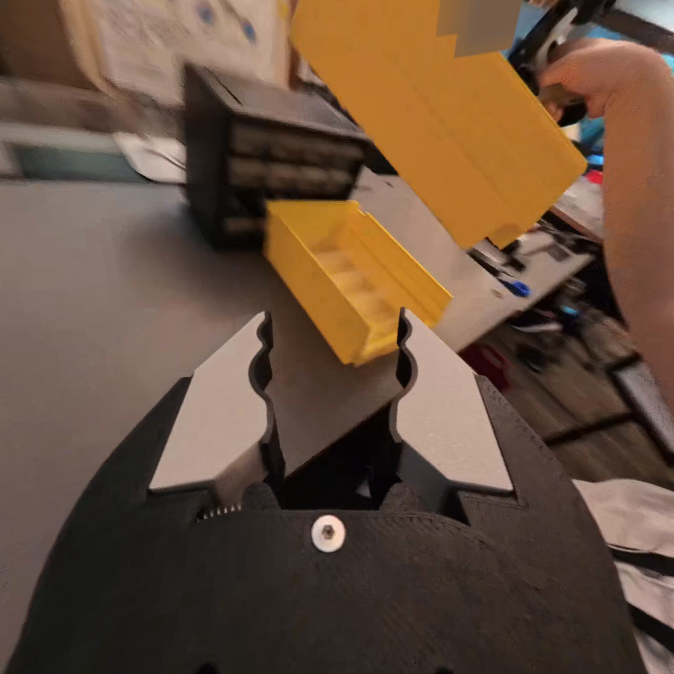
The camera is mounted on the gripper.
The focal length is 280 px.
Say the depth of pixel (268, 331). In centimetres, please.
12.5cm.
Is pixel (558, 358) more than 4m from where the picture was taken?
No.
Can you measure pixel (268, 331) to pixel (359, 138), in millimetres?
484mm.
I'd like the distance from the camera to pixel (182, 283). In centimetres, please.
42.0cm.
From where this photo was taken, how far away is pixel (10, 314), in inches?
12.2in.
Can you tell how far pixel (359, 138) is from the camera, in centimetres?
47.3cm.
